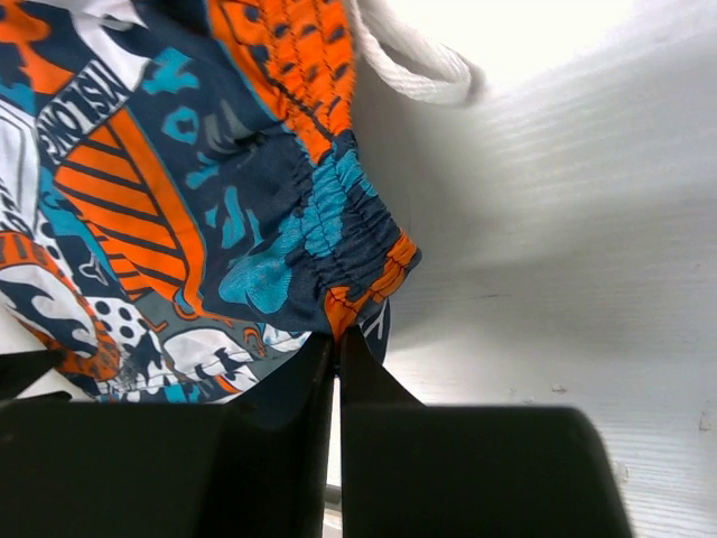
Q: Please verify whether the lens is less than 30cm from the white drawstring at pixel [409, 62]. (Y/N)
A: Y
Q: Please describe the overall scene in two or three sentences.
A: A close-up view shows a colourful printed fabric item in navy, orange, teal, white and grey, lying on a pale, smooth surface with a few marks. A white cord extends from the fabric near the top of the view. Two dark gripper fingers are visible at the bottom, meeting at the edge of the fabric.
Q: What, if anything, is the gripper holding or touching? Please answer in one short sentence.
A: The gripper is pinching the gathered edge of a patterned fabric item.
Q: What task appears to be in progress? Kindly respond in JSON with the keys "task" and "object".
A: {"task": "grasping a fabric item, possibly to move, spread or fold it", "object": "patterned garment-like fabric with an elasticated edge"}
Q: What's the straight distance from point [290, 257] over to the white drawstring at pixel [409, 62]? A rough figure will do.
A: 8cm
